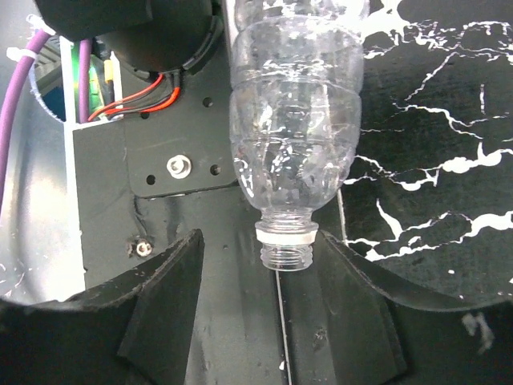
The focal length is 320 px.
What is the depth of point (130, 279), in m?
0.088
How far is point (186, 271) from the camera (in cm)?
11.6
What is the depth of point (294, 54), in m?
0.132
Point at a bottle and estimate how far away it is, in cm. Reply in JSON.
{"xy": [298, 51], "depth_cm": 13.2}
